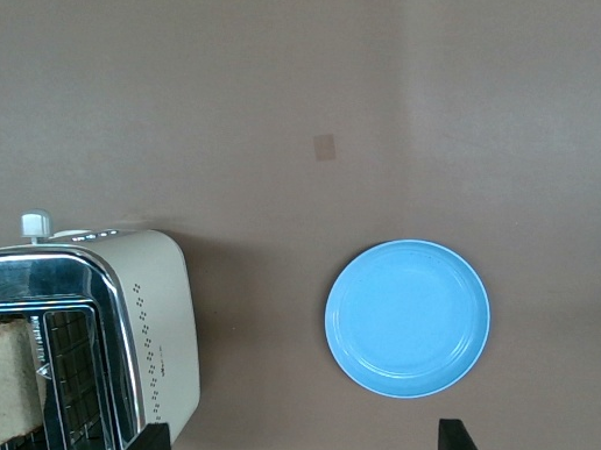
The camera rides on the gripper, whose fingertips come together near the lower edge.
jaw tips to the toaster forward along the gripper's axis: 21.4 cm
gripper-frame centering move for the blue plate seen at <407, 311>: Right: 9.6 cm, down: 3.4 cm
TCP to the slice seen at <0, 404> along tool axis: 20.4 cm
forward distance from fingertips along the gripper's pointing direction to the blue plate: 39.2 cm
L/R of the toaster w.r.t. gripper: Left
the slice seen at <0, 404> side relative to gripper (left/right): Left
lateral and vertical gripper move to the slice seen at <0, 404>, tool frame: Left: 27.2 cm, down: 7.6 cm
